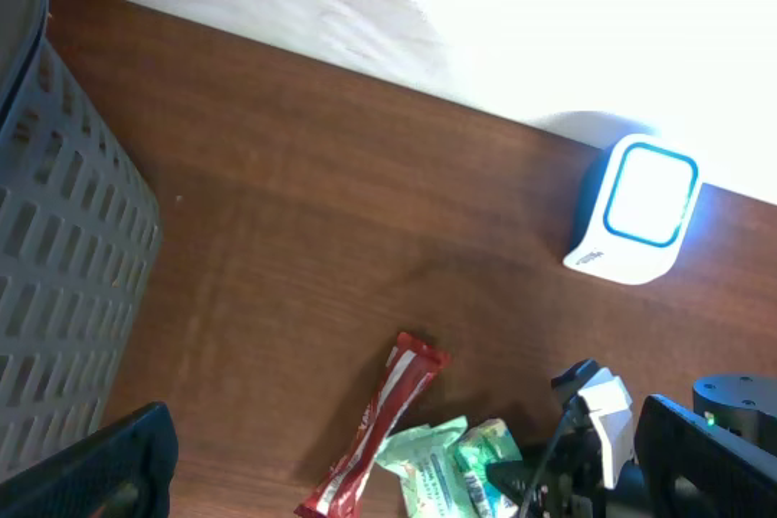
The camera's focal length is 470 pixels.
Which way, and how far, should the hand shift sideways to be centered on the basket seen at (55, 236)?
left: 19.3 centimeters
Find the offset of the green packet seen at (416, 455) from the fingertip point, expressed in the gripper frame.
right: 0.6 centimeters, then down: 25.6 centimeters, then forward: 21.8 centimeters
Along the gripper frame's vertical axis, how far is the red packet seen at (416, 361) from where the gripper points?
down: 20.7 centimeters
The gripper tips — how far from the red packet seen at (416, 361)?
35.2 centimeters
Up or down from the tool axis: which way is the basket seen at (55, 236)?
down
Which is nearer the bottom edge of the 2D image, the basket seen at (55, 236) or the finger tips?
the finger tips
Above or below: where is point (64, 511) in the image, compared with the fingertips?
below
